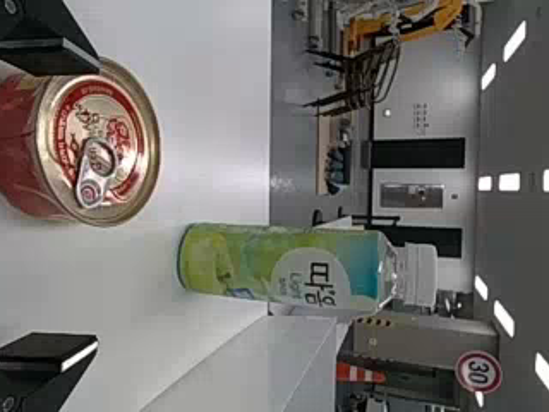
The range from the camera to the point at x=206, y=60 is 31.2 cm.
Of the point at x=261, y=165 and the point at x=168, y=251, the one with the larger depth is the point at x=261, y=165.
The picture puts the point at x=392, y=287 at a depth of 23.6 cm.
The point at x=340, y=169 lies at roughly 501.7 cm from the camera.
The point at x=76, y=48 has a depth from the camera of 12.7 cm.
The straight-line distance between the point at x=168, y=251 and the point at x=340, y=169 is 487.6 cm.
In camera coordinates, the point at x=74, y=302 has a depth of 19.1 cm.
